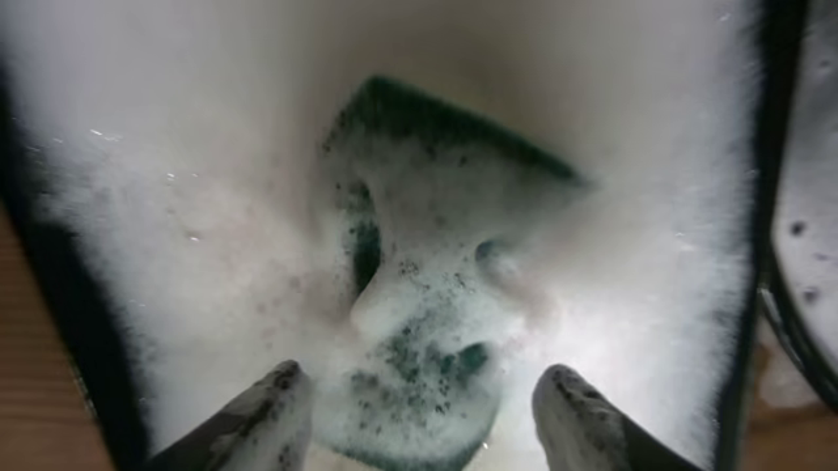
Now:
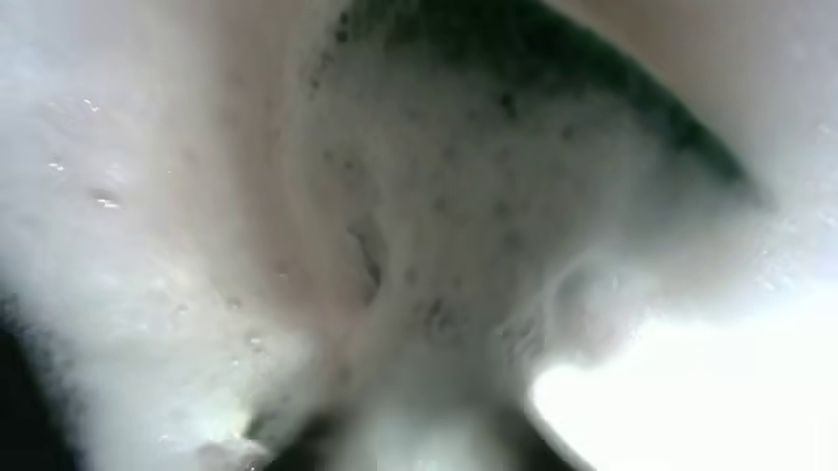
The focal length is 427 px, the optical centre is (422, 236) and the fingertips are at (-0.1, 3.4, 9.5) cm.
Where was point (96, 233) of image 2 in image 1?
[184, 260]
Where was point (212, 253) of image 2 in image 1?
[255, 275]
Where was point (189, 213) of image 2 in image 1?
[245, 248]
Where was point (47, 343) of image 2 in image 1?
[139, 343]
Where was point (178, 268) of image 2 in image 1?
[233, 286]
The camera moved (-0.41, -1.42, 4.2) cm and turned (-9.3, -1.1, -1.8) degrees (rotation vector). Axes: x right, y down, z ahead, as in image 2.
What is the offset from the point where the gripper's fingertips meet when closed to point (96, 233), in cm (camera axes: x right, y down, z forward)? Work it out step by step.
Same point in image 1: (184, 260)
Lens distortion: small
With the camera's turn undone = (184, 260) rotated by (9.3, 1.1, 1.8) degrees = (194, 183)
Parallax in x = 194 - 96 = 98 px
Pixels from centre = 194 - 422 = -228 px
Depth = (focal length * move right - pixels from centre * move ahead) / parallax = (427 * (-0.41) - (-228) * 4.2) / 98 = (-175.07 - (-957.6)) / 98 = 782.53 / 98 = 8.0 cm
Right of the camera = (x - centre x) * depth / focal length = (96 - 422) * 8.0 / 427 = -6.1 cm
Down from the camera = (y - centre y) * depth / focal length = (233 - 236) * 8.0 / 427 = -0.1 cm
Offset = (right, down, depth) - fingertips = (-6.1, -0.1, 8.0) - (-0.1, 3.4, 9.5) = (-6.0, -3.5, -1.5) cm
Would the fingertips close on that exact spot? no
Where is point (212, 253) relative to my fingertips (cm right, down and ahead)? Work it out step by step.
Same point in image 1: (255, 275)
Lens distortion: small
With the camera's turn undone = (255, 275) rotated by (9.3, 1.1, 1.8) degrees = (264, 200)
Parallax in y = 200 - 253 = -53 px
Pixels from centre = 200 - 236 = -36 px
Depth = (focal length * move down - pixels from centre * move ahead) / parallax = (427 * (-1.42) - (-36) * 4.2) / (-53) = (-606.34 - (-151.2)) / (-53) = -455.14 / (-53) = 8.6 cm
Right of the camera = (x - centre x) * depth / focal length = (212 - 422) * 8.6 / 427 = -4.2 cm
Down from the camera = (y - centre y) * depth / focal length = (253 - 236) * 8.6 / 427 = 0.3 cm
Offset = (right, down, depth) - fingertips = (-4.2, 0.3, 8.6) - (-0.1, 3.4, 9.5) = (-4.1, -3.1, -0.9) cm
Would the fingertips close on that exact spot? no
